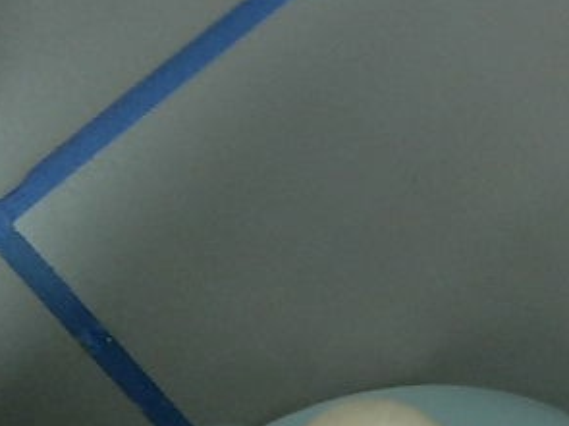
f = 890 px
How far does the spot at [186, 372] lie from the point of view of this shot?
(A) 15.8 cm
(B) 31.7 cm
B
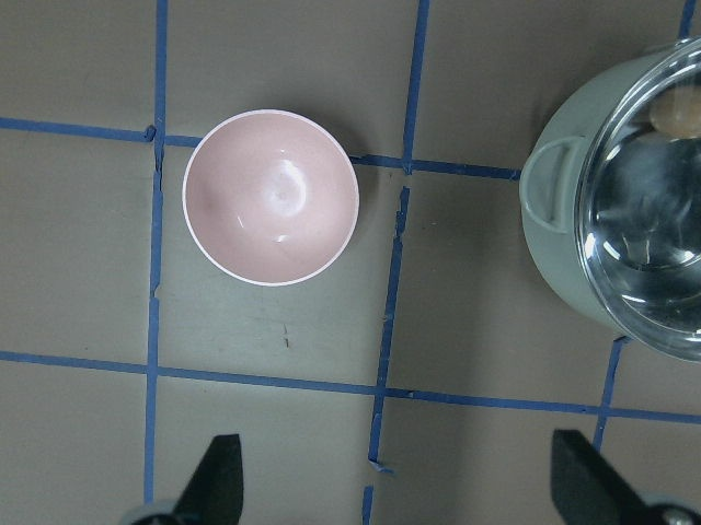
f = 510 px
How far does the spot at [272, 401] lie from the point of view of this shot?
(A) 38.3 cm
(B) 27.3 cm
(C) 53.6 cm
C
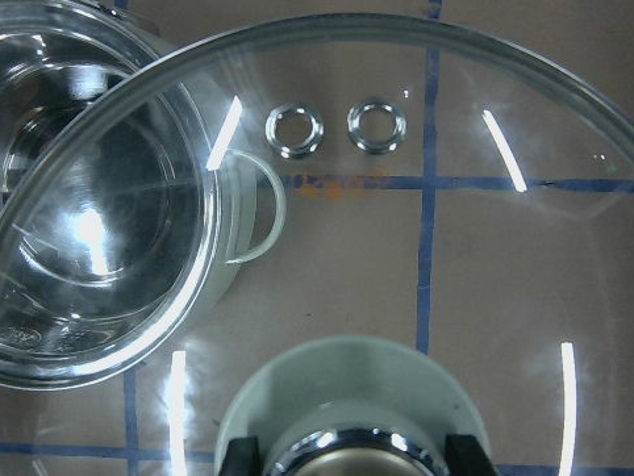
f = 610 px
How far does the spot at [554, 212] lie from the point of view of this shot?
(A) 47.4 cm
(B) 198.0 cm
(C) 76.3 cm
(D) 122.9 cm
A
